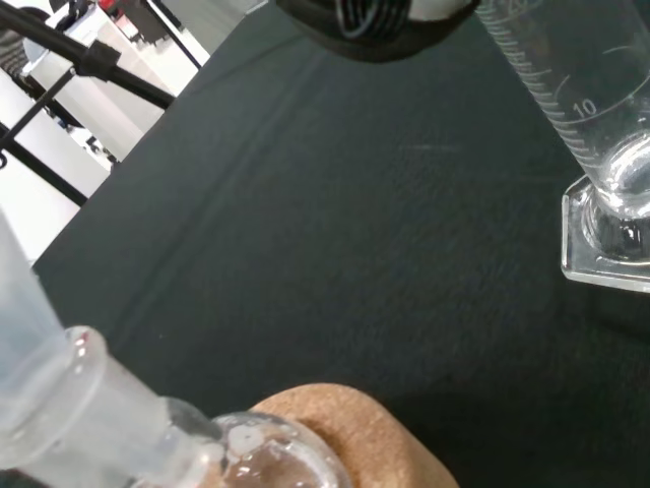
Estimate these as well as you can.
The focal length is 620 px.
- Determine whether the point near column 62, row 398 is positioned at a distance of less than 20 cm from the camera. Return a boolean.
- True
- how about the flask near column 265, row 459, is it farther than 7 cm from the camera
Return a boolean.
- True
- farther from camera: the surface at column 528, row 134 or the surface at column 20, row 210?
- The surface at column 20, row 210 is farther.
- The surface at column 329, row 327 closer than the surface at column 512, row 444? Return a boolean.
- False
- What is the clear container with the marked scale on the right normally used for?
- It is normally used for measuring the volume of liquids.
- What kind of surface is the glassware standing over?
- A dark, flat tabletop
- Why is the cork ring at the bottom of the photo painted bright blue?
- The cork ring isn't blue; it is a light brown or tan colour.
